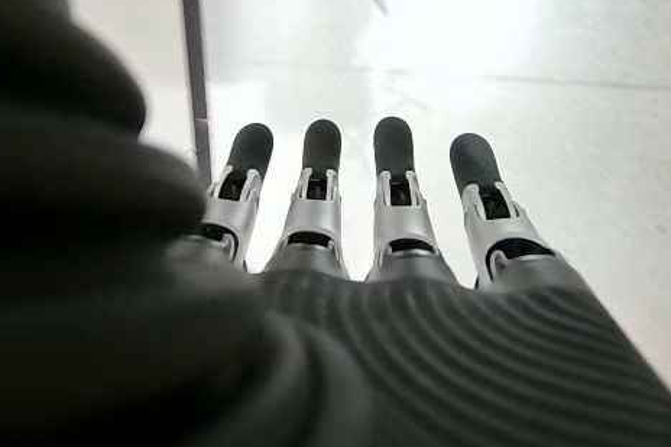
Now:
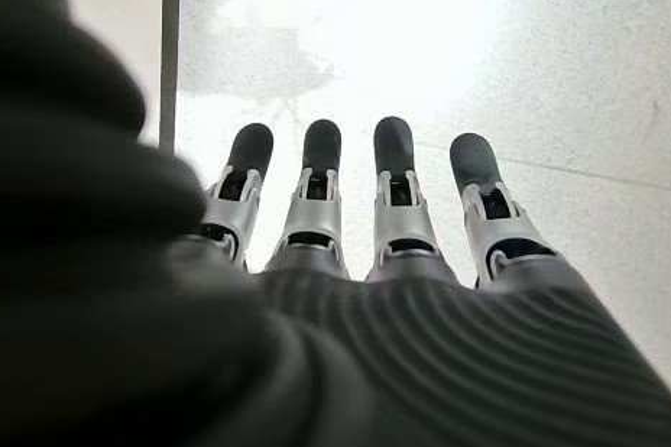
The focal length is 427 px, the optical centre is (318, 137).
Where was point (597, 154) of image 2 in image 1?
[659, 62]
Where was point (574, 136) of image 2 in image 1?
[629, 46]
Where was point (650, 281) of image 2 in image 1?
out of view
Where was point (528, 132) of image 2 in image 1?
[575, 48]
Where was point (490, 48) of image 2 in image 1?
out of view
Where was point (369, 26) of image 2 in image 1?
out of view
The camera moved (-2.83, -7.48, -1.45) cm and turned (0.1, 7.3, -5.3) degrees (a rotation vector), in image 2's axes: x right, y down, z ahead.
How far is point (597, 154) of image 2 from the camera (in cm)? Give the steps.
Same point in image 1: (659, 62)
Lens distortion: small
With the camera's turn undone = (659, 62) rotated by (-0.1, -7.3, 5.3) degrees = (582, 96)
Disparity in y = 96 - 154 = -58 px
Pixels from centre = 96 - 137 = -41 px
Depth = (focal length * move down - pixels from centre * move ahead) / disparity = (427 * (-7.48) - (-41) * (-1.45)) / (-58) = (-3193.96 - 59.45) / (-58) = -3253.41 / (-58) = 56.1 cm
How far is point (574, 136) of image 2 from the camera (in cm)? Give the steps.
Same point in image 1: (629, 46)
Lens distortion: small
With the camera's turn undone = (629, 46) rotated by (-0.1, -7.3, 5.3) degrees = (559, 78)
Disparity in y = 78 - 136 = -58 px
Pixels from centre = 78 - 137 = -59 px
Depth = (focal length * move down - pixels from centre * move ahead) / disparity = (427 * (-7.48) - (-59) * (-1.45)) / (-58) = (-3193.96 - 85.55) / (-58) = -3279.51 / (-58) = 56.5 cm
